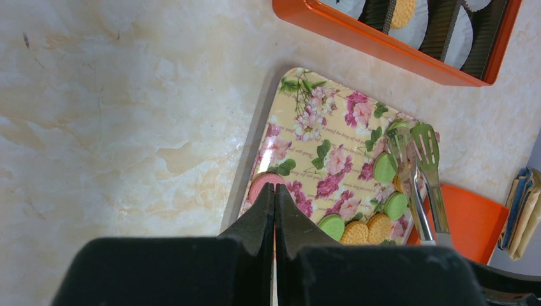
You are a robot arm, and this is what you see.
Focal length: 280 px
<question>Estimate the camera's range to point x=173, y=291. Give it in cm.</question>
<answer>3.0 centimeters</answer>
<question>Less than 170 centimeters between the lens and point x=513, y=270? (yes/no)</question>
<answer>yes</answer>
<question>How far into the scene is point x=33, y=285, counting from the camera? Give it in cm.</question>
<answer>22.4 centimeters</answer>
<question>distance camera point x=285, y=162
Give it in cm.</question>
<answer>30.7 centimeters</answer>
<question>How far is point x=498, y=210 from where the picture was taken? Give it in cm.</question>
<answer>61.3 centimeters</answer>
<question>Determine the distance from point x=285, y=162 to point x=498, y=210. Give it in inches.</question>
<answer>23.3 inches</answer>
